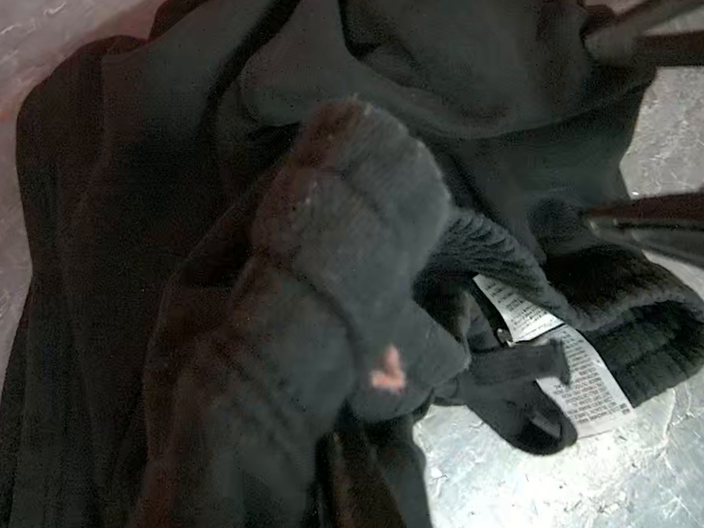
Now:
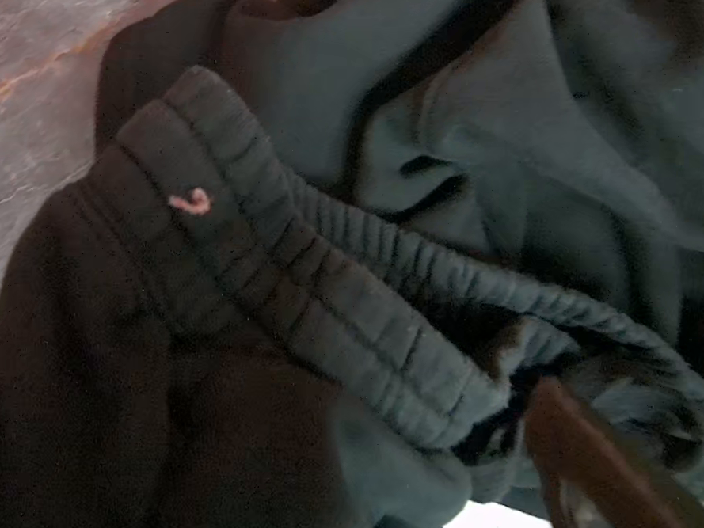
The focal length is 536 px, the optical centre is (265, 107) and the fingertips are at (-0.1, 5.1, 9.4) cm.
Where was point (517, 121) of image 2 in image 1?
[312, 75]
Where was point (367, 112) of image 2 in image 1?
[215, 102]
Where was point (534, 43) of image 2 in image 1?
[318, 15]
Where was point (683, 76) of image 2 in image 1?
[428, 6]
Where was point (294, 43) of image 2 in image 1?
[150, 67]
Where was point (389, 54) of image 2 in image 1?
[222, 54]
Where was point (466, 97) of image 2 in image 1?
[264, 69]
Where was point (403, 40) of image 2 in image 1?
[231, 42]
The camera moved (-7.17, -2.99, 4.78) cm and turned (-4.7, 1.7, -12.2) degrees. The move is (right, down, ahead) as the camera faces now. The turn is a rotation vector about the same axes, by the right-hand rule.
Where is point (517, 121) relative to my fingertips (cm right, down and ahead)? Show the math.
Match in image 1: (312, 75)
Lens distortion: small
Without the rotation = (312, 75) rotated by (4.7, -1.7, 12.2) degrees = (307, 40)
Shift in x = 307 - 517 = -210 px
Pixels from centre = 307 - 265 = 42 px
Depth = (focal length × move right - pixels from centre × move ahead) / shift = (536 × (-7.17) - 42 × 4.78) / (-210) = (-3843.12 - 200.76) / (-210) = -4043.88 / (-210) = 19.3 cm
Right of the camera = (x - centre x) × depth / focal length = (517 - 265) × 19.3 / 536 = 9.1 cm
Down from the camera = (y - centre y) × depth / focal length = (121 - 107) × 19.3 / 536 = 0.5 cm
Offset = (right, down, depth) - fingertips = (9.1, 0.5, 19.3) - (-0.1, 5.1, 9.4) = (9.2, -4.6, 9.9) cm
If I closed now, would that point be between the fingertips? no
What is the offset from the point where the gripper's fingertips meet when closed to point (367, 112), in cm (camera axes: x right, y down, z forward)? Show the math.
Match in image 1: (215, 102)
Lens distortion: small
Without the rotation = (215, 102) rotated by (4.7, -1.7, 12.2) degrees = (206, 46)
Shift in x = 206 - 367 = -161 px
Pixels from centre = 206 - 265 = -59 px
Depth = (focal length × move right - pixels from centre × move ahead) / shift = (536 × (-7.17) - (-59) × 4.78) / (-161) = (-3843.12 - (-282.02)) / (-161) = -3561.1 / (-161) = 22.1 cm
Right of the camera = (x - centre x) × depth / focal length = (367 - 265) × 22.1 / 536 = 4.2 cm
Down from the camera = (y - centre y) × depth / focal length = (112 - 107) × 22.1 / 536 = 0.2 cm
Offset = (right, down, depth) - fingertips = (4.2, 0.2, 22.1) - (-0.1, 5.1, 9.4) = (4.3, -4.9, 12.7) cm
If I closed now, would that point be between the fingertips? no
